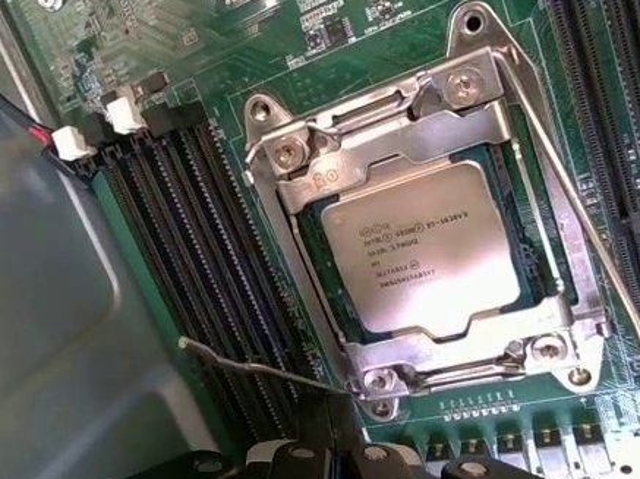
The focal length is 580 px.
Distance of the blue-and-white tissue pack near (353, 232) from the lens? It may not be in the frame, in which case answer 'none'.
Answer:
none
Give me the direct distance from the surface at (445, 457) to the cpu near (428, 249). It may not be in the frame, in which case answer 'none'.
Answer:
The cpu near (428, 249) lies at a distance from the surface at (445, 457) of about 0.067 m.
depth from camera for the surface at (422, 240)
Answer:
The photo places the surface at (422, 240) at a depth of 0.149 m.
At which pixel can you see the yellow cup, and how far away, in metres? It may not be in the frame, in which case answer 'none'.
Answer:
none
